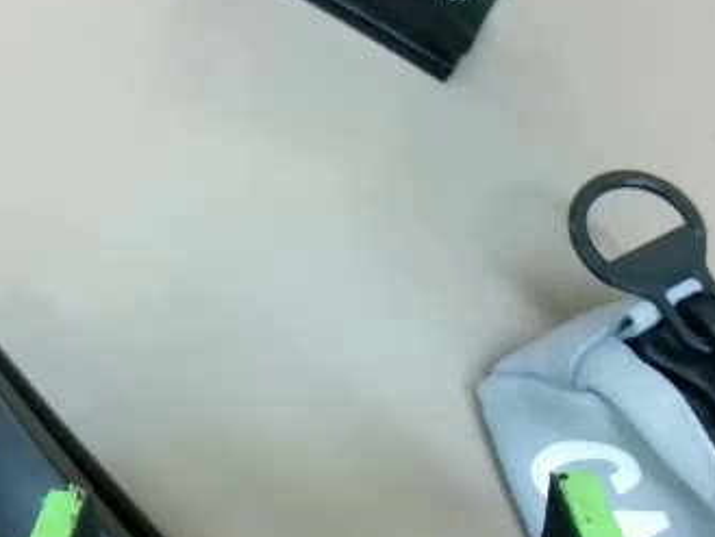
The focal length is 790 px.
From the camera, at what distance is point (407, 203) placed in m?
0.26

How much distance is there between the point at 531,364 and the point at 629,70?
4.98 inches

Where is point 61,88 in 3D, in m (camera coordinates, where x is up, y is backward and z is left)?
(0.060, -0.243, 0.096)

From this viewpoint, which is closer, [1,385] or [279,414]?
[1,385]

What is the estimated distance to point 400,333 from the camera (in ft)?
0.84

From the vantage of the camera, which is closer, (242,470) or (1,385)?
(1,385)

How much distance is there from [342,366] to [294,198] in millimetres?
56

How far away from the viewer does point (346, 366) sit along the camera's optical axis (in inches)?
9.86

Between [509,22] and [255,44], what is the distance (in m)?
0.10

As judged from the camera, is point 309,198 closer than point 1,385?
No

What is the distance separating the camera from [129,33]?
25.0 centimetres

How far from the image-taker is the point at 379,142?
26.3cm

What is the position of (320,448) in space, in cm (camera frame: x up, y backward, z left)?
(-5.7, -24.5, 1.1)

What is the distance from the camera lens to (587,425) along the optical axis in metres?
0.23

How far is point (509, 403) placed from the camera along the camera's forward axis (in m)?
0.25

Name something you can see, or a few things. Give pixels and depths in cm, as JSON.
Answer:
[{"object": "grey pencil case", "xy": [687, 440], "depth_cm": 20.6}]

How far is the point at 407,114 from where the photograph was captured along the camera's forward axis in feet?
0.88
